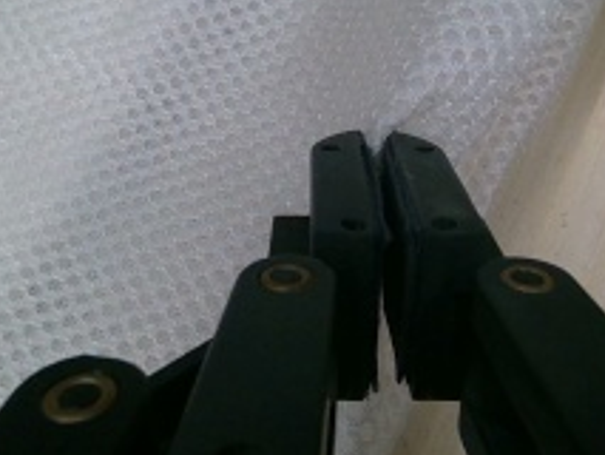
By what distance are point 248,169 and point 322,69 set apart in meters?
0.028

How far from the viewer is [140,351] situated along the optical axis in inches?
4.90

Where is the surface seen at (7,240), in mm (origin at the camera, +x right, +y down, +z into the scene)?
(-65, 3, 138)

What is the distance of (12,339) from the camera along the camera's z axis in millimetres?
128

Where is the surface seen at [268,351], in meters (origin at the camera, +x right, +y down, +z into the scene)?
(-0.003, 0.013, 0.064)

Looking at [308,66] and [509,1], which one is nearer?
[509,1]

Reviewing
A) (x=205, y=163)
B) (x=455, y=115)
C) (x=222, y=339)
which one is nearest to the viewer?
(x=222, y=339)

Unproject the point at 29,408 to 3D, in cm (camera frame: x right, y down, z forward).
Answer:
(-2.6, 1.7, 6.1)

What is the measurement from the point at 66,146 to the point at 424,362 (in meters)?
0.101

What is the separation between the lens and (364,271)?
0.081 metres

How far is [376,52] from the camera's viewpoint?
0.128 metres

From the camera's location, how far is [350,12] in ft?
0.454

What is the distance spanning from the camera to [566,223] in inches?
5.14

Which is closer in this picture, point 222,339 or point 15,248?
point 222,339

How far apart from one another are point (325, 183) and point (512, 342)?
1.60 inches

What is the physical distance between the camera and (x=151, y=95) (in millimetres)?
144

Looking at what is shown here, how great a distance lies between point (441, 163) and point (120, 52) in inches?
3.64

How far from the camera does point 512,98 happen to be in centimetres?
12.0

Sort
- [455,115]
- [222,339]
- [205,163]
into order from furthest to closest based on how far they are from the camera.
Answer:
[205,163] > [455,115] > [222,339]

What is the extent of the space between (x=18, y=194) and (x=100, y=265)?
2.9 cm

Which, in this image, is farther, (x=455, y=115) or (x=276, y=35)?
(x=276, y=35)

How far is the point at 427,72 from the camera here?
117 millimetres

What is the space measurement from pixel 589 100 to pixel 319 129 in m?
0.062
